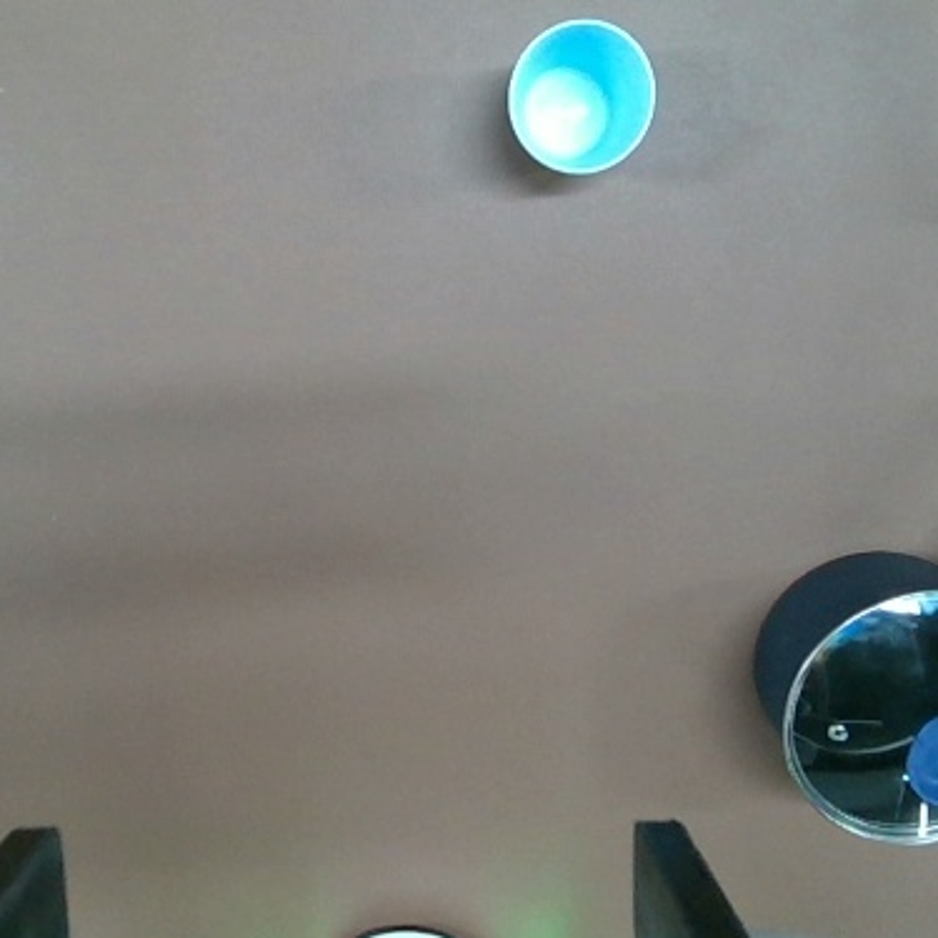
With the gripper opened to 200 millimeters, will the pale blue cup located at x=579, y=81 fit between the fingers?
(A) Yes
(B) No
A
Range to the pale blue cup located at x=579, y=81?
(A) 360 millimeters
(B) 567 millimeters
B
